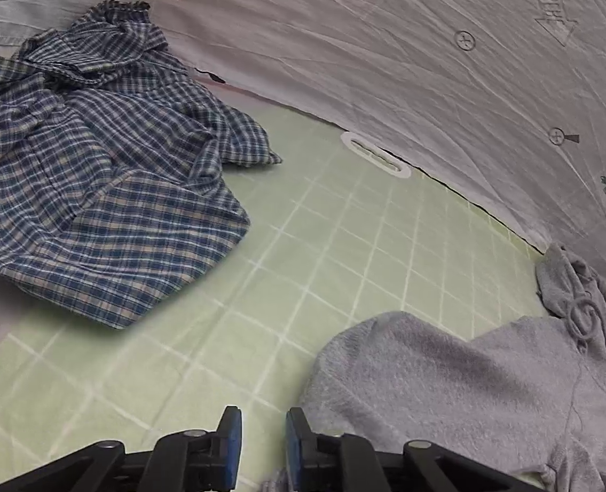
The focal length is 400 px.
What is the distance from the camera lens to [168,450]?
82 mm

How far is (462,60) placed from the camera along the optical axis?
18.53 inches

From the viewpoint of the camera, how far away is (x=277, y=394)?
218 mm

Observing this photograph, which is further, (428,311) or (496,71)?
(496,71)

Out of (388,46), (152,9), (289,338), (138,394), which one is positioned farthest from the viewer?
(388,46)

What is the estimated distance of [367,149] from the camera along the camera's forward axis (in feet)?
1.651

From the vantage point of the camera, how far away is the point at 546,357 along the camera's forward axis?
1.107 ft

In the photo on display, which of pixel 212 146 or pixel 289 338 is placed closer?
pixel 289 338

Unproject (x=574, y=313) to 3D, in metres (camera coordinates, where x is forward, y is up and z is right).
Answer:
(0.413, -0.064, 0.343)

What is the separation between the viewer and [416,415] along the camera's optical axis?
9.41 inches

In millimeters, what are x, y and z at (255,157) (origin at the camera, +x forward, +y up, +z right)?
(356, 81, -41)

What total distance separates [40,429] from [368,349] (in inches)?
8.04

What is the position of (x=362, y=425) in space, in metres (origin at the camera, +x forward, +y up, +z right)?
(0.204, -0.098, 0.035)

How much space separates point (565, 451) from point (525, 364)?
0.289 feet

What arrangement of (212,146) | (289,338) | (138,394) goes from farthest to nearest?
(212,146)
(289,338)
(138,394)

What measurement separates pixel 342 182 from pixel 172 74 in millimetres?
219

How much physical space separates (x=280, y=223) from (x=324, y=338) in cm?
10.7

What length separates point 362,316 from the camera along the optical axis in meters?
0.290

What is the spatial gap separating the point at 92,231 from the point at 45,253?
36 millimetres

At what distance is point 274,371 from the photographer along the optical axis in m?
0.228

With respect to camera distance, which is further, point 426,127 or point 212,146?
point 426,127

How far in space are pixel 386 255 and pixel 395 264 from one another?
0.012 m

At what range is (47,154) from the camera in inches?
9.37
